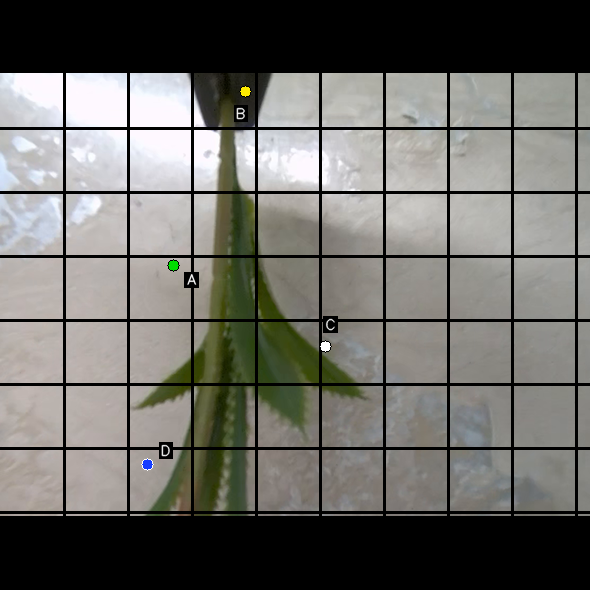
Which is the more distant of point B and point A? point A
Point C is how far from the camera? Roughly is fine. around 0.11 m
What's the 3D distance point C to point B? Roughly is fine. around 0.07 m
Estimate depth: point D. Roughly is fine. around 0.10 m
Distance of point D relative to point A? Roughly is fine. around 0.06 m
